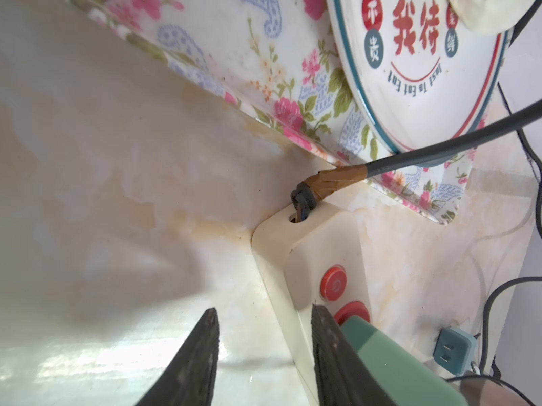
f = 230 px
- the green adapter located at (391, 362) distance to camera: 0.10 m
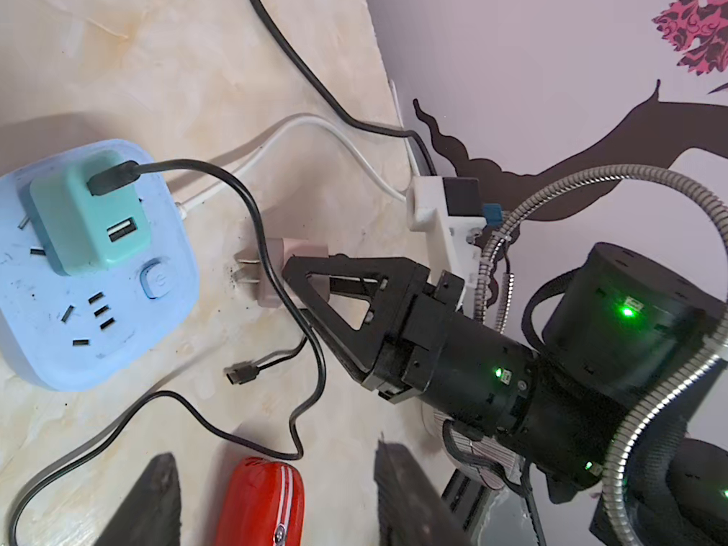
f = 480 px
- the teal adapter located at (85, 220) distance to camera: 0.16 m
